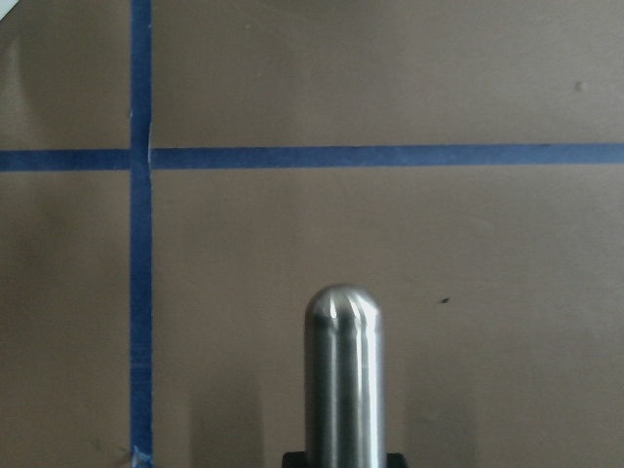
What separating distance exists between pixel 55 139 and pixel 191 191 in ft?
0.219

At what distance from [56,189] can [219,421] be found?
127 millimetres

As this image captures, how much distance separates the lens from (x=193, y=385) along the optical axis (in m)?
0.199

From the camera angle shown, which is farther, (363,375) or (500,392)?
(500,392)

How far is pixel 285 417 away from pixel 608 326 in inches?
5.97

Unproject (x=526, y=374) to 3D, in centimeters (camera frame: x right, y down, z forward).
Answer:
(9.6, 6.2, 20.3)

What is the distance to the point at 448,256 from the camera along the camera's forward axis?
0.206 m

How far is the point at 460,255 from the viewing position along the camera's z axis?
0.677 feet

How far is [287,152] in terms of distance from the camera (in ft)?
0.684

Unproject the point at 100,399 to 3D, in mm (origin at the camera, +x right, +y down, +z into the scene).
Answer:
(-93, 71, 199)

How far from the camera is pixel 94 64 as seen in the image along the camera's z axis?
8.24 inches

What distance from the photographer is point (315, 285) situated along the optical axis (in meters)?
0.204

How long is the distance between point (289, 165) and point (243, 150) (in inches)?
0.87

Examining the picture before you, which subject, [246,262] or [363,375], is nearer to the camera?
[363,375]

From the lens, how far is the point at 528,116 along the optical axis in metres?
0.212

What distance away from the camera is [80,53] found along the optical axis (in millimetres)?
210

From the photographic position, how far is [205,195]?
20.6 cm

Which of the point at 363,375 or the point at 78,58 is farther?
the point at 78,58

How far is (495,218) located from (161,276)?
0.505 feet

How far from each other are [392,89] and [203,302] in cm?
13.1

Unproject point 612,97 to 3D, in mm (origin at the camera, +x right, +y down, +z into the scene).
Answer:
(142, -66, 213)
